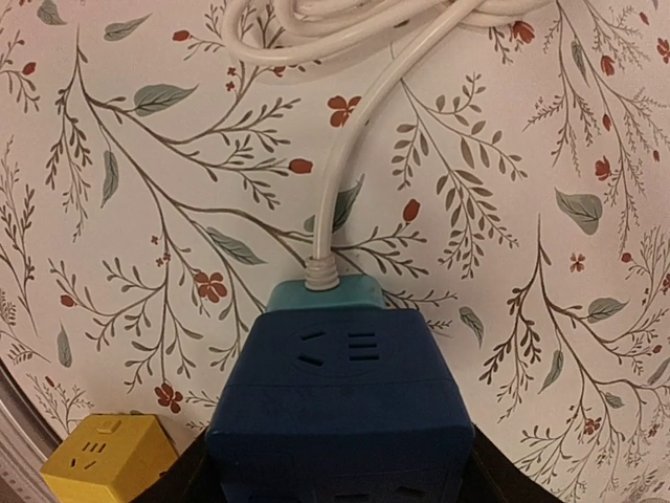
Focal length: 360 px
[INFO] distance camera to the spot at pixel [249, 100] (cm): 13.7
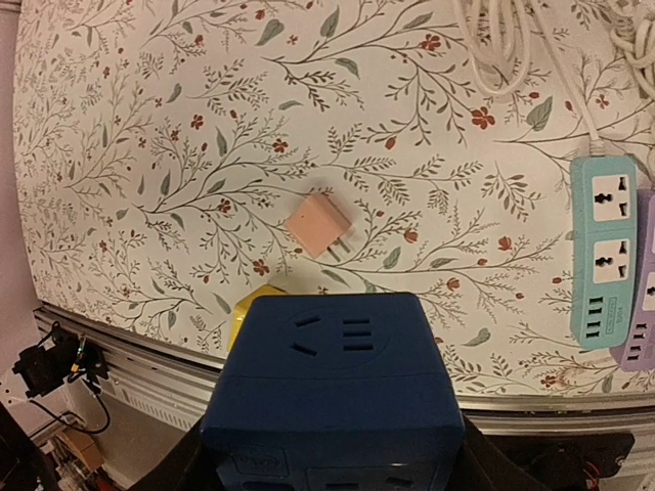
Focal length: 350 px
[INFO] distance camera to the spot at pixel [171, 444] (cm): 7.6
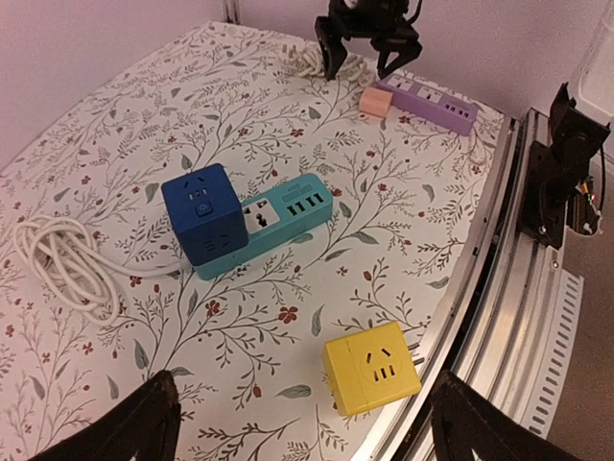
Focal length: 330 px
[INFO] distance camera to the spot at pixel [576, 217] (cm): 35.6
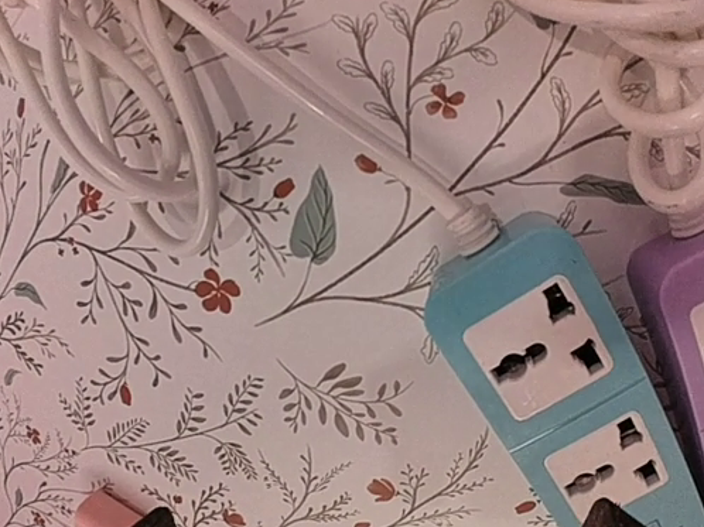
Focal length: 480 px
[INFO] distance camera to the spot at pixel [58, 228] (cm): 19.9
